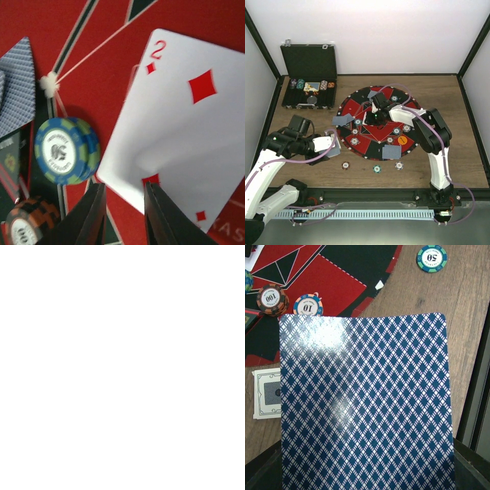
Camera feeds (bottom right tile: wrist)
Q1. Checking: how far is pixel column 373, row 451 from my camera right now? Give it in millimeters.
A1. It's 69 mm away.

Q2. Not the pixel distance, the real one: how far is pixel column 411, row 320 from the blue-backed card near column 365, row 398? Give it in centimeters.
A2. It's about 3.3 cm.

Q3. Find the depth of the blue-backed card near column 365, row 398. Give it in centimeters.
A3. 7.1 cm or so.

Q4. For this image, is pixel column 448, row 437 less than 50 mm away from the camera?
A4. no

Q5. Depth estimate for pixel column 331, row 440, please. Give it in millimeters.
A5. Roughly 70 mm.

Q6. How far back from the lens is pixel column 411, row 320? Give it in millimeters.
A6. Maybe 74 mm.

